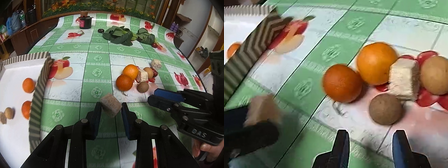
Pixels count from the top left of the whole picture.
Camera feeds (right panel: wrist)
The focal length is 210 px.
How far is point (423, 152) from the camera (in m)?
0.130
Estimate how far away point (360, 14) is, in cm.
24.7
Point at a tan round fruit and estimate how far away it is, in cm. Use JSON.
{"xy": [436, 75], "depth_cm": 13.7}
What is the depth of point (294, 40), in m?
0.255
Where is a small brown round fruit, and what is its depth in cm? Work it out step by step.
Position in the image: (385, 109)
Endpoints: (382, 125), (391, 94)
Apparent span = √((391 - 382)² + (125 - 94)²) = 32 px
Real span ≈ 2.2 cm
Depth = focal length × real span / apparent span = 210 × 2.2 / 32 = 14.4 cm
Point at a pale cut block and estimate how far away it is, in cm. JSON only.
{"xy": [404, 78], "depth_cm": 14.0}
